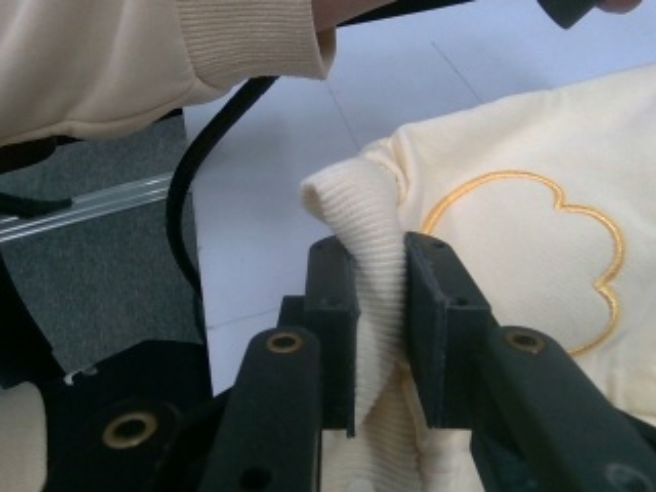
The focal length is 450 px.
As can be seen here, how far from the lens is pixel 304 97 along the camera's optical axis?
0.32m

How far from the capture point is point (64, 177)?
1.29 meters

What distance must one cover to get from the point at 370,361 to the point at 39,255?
1.26 metres

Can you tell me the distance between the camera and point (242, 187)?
26.9cm

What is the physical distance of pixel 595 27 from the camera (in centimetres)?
34.0

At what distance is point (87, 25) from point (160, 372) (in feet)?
0.67

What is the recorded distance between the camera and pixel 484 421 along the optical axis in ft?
0.23

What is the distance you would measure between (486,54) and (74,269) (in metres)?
1.07

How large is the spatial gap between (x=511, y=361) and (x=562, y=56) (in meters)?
0.34

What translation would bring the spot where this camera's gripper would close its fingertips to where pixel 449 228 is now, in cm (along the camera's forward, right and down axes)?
(1.4, 2.4, -1.1)

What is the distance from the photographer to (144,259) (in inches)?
42.75

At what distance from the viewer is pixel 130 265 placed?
107.8cm

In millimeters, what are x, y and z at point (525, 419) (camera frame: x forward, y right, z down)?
(54, 24, 21)

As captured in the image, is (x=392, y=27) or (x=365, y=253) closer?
(x=365, y=253)

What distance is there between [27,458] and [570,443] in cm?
29.7

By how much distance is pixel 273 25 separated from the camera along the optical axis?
0.18 meters

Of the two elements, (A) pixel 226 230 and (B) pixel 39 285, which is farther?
(B) pixel 39 285

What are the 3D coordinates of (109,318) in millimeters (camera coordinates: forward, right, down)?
(999, -487, 163)

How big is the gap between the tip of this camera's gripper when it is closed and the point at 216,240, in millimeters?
154

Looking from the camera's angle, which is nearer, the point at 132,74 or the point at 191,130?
the point at 132,74

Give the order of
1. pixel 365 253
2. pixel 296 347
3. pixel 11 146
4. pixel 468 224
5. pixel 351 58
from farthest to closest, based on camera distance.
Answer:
1. pixel 351 58
2. pixel 11 146
3. pixel 468 224
4. pixel 365 253
5. pixel 296 347

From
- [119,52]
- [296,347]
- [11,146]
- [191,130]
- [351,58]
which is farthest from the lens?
[351,58]

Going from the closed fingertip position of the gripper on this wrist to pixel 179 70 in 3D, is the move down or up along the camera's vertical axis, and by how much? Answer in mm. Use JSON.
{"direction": "up", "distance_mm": 86}

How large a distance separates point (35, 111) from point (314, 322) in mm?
205

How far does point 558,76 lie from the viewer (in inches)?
12.11

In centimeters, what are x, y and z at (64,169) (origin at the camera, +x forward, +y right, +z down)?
(131.1, -77.2, -22.5)

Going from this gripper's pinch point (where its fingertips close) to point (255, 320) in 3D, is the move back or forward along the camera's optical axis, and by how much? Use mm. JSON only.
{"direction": "forward", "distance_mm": 104}
